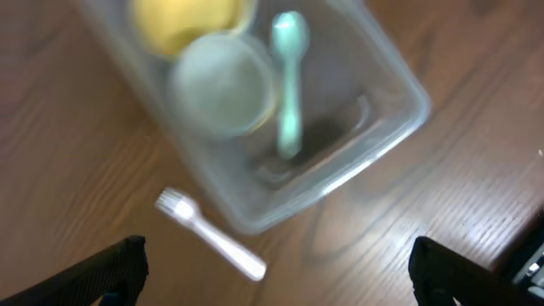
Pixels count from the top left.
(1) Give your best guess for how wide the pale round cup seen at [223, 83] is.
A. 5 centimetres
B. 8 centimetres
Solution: B
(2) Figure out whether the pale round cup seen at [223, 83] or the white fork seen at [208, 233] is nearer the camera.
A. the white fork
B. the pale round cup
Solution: B
